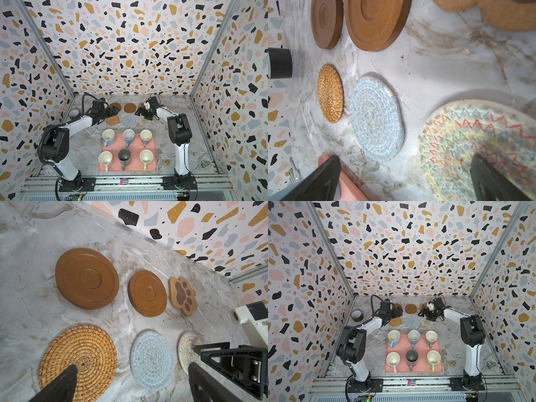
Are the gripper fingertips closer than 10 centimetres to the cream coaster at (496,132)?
Yes.

